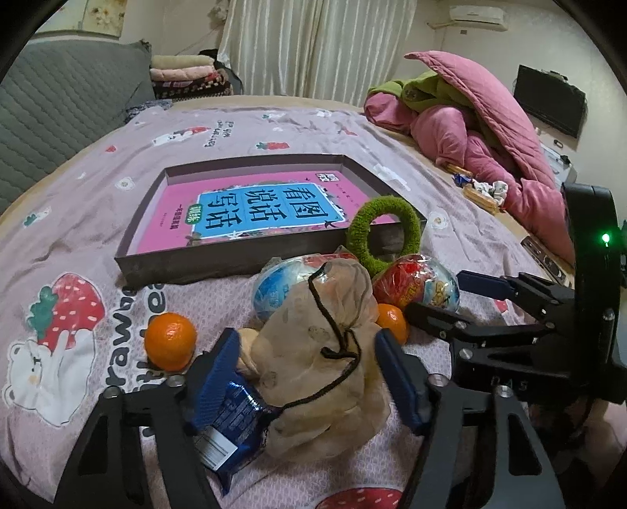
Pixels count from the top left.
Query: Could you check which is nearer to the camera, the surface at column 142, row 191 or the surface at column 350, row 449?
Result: the surface at column 350, row 449
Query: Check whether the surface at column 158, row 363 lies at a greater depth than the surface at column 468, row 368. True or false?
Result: true
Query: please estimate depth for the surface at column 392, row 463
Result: around 10.6 centimetres
